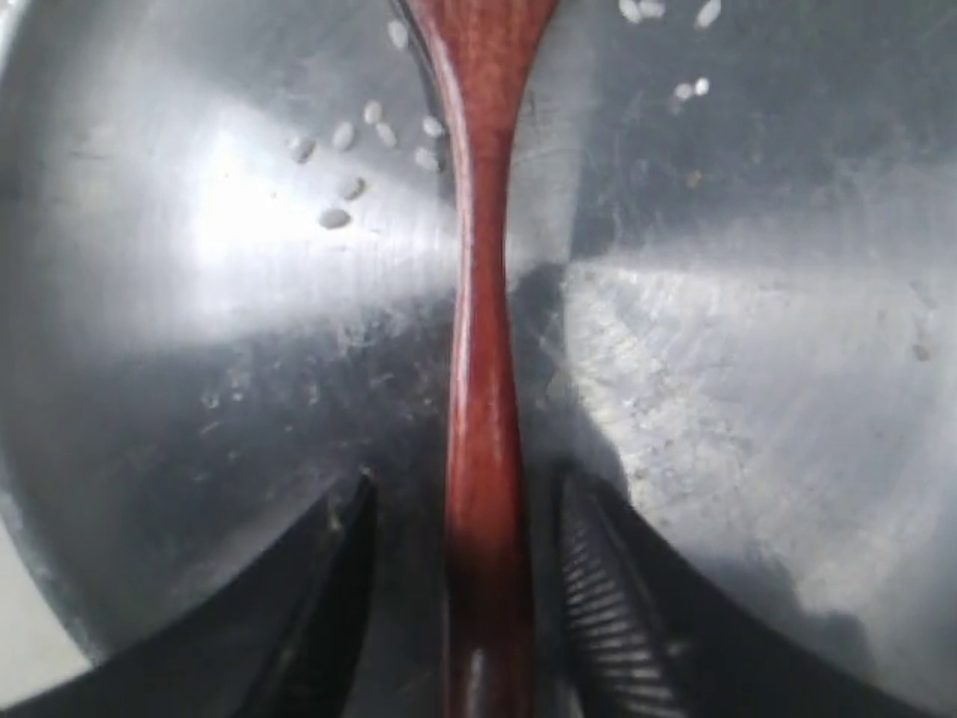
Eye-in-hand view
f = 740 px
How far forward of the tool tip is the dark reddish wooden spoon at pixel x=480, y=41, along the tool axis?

2.5 cm

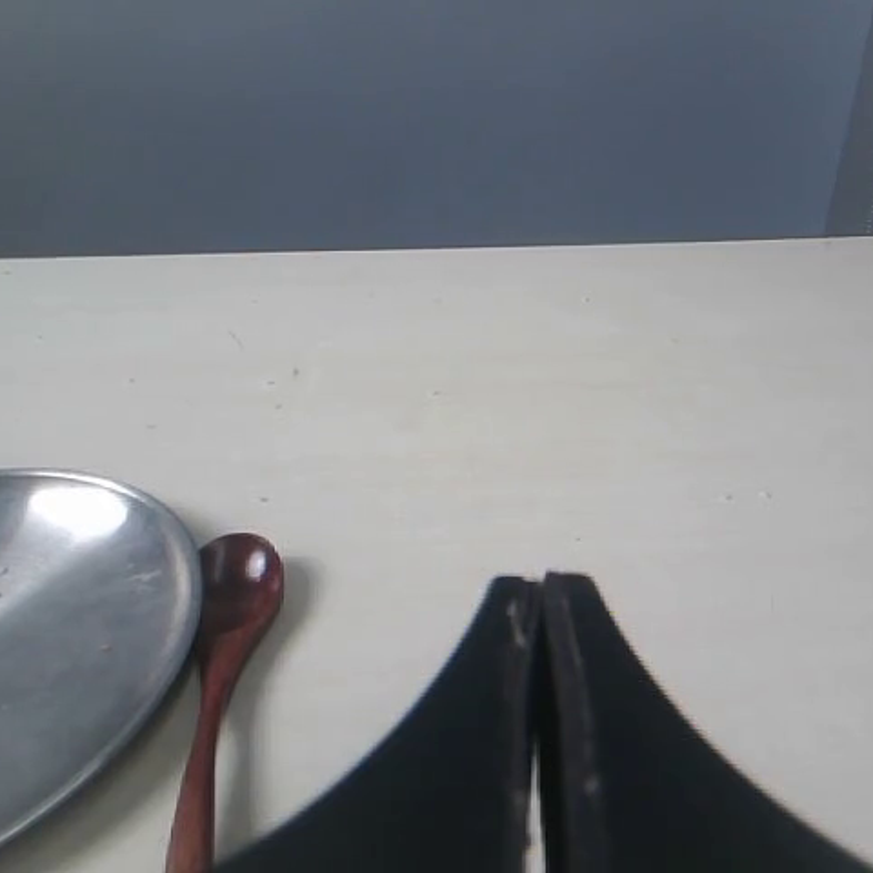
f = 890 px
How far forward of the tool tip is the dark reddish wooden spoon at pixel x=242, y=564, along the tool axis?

21.5 cm

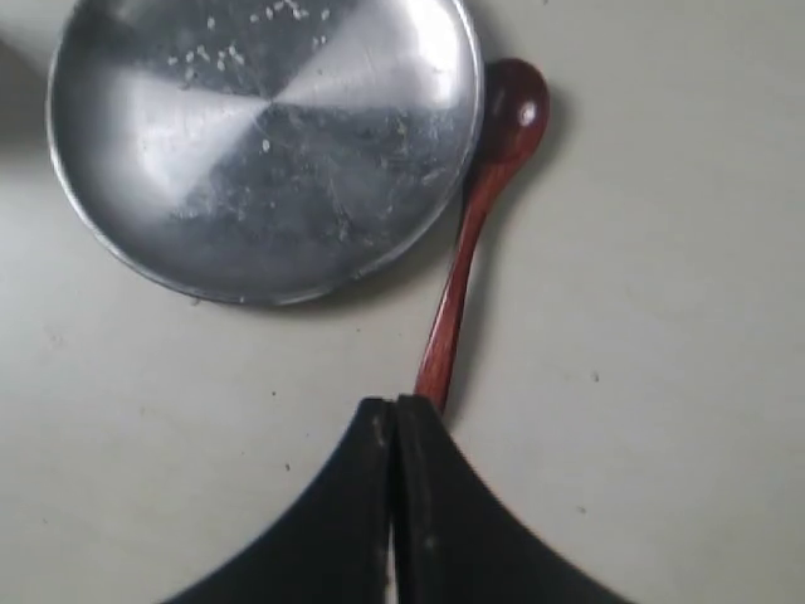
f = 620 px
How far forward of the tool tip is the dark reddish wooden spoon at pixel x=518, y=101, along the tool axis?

18.9 cm

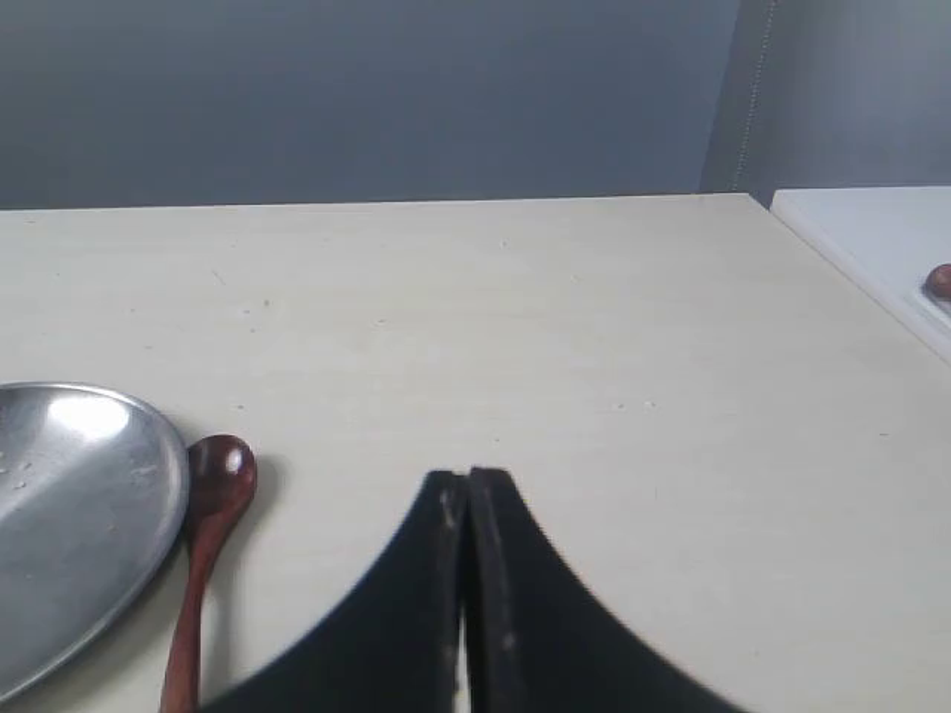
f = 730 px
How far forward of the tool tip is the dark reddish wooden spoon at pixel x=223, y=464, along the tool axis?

21.3 cm

